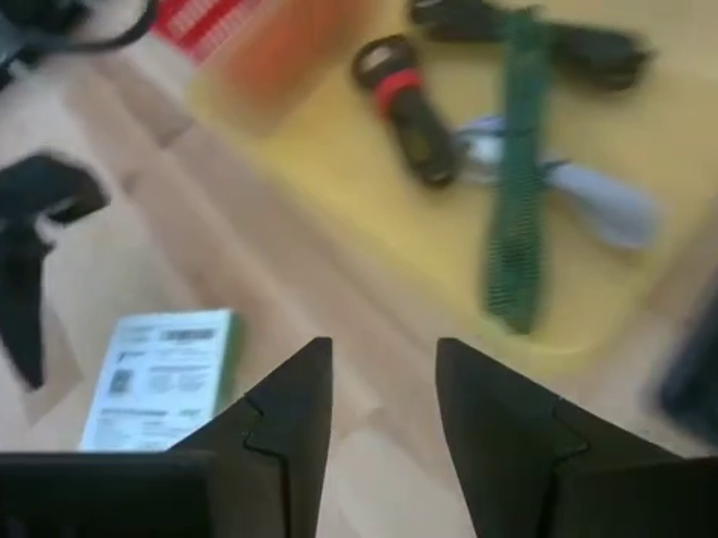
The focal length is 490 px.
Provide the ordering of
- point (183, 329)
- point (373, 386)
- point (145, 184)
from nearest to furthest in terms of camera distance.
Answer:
point (373, 386)
point (183, 329)
point (145, 184)

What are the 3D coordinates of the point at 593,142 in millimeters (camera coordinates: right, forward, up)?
(119, 252, 65)

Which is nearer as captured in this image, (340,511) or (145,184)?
(340,511)

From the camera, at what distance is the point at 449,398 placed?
9.7 cm

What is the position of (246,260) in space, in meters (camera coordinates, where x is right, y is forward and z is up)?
(-0.070, 0.297, 0.005)

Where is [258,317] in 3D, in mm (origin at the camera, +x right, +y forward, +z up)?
(-58, 277, -28)

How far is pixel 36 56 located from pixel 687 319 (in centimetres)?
63.4

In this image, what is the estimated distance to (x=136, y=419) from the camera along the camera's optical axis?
25.5 cm

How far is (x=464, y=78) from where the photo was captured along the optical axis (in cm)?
29.8

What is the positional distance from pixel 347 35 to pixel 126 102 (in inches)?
8.43

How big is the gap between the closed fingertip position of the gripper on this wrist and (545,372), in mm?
130

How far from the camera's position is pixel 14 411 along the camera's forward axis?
31.1 centimetres

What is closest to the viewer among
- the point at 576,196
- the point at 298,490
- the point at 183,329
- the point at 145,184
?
the point at 298,490

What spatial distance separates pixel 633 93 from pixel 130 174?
1.128 ft

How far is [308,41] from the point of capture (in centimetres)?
32.2

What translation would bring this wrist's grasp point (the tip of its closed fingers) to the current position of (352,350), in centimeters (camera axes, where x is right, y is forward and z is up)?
(-1.0, 14.0, -2.2)

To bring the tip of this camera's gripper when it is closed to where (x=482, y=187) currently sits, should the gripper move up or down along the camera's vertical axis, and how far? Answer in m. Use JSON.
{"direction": "up", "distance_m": 0.063}

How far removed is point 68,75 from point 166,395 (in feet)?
1.299

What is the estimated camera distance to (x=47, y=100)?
18.57 inches

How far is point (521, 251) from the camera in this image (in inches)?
8.45

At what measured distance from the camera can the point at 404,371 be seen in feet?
0.771

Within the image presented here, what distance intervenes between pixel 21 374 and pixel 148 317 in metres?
0.069

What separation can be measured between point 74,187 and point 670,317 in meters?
0.281

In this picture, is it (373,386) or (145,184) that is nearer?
(373,386)

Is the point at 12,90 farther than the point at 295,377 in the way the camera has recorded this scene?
Yes

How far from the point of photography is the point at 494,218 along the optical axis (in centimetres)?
22.3

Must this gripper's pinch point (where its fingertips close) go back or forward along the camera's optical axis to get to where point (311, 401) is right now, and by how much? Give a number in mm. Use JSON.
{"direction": "back", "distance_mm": 35}
